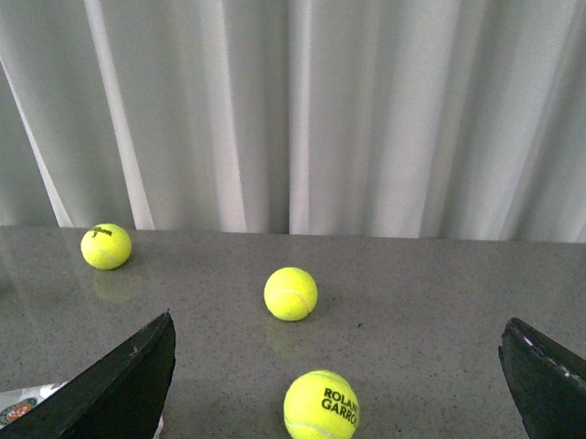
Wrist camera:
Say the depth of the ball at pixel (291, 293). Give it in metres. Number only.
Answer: 0.473
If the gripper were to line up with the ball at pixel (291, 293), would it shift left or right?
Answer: left
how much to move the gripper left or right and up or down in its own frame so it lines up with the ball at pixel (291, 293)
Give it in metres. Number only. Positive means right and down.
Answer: [-0.019, 0.224]
